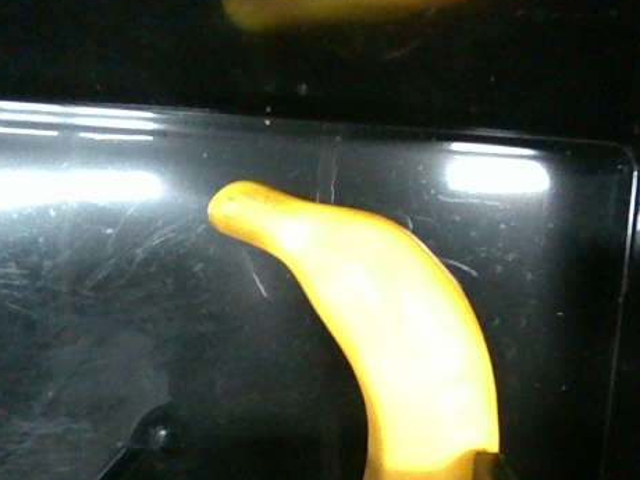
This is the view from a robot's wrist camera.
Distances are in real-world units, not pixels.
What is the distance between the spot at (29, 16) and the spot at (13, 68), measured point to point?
About 4.3 cm
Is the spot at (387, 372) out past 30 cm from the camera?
Nope
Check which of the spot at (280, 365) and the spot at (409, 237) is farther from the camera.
The spot at (280, 365)
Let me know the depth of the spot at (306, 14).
About 10.4 cm
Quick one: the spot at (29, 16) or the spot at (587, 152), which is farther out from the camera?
The spot at (587, 152)
